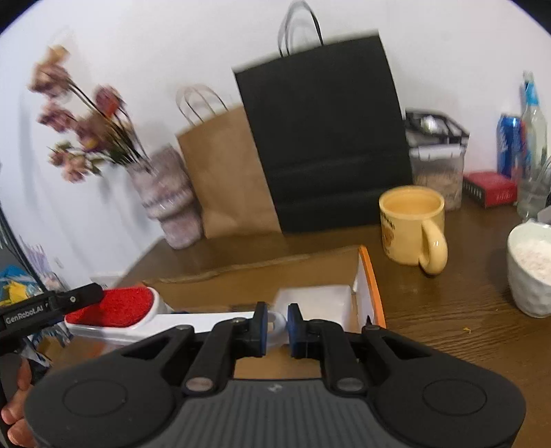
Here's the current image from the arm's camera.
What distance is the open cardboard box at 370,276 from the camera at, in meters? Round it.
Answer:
0.23m
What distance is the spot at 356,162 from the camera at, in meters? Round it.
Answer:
0.38m
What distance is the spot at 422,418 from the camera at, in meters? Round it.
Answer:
0.04m
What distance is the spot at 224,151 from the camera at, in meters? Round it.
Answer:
0.48m
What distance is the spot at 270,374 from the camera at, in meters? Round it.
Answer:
0.25m
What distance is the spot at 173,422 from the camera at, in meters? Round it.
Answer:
0.04m
